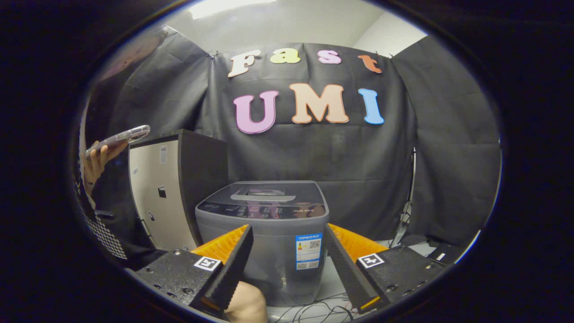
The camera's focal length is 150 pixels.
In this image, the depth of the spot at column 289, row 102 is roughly 77 centimeters.
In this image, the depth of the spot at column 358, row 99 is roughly 75 centimeters.
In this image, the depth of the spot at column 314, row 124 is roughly 77 centimeters.
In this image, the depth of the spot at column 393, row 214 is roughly 79 centimeters.
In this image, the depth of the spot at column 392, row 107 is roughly 73 centimeters.
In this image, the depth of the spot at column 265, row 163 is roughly 81 centimeters.
